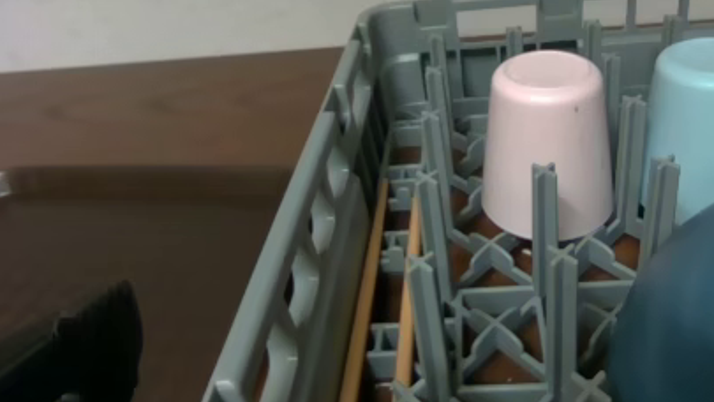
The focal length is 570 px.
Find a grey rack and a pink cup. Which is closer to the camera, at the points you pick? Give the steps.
Grey rack: at (408, 92), depth: about 45.9 cm
Pink cup: at (545, 129), depth: about 28.1 cm
Depths: 28.1 < 45.9
Closer: pink cup
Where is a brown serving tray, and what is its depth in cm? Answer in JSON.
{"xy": [36, 235], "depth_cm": 39.8}
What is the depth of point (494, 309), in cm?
28.9
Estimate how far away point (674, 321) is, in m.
0.175
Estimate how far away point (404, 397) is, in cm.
24.0
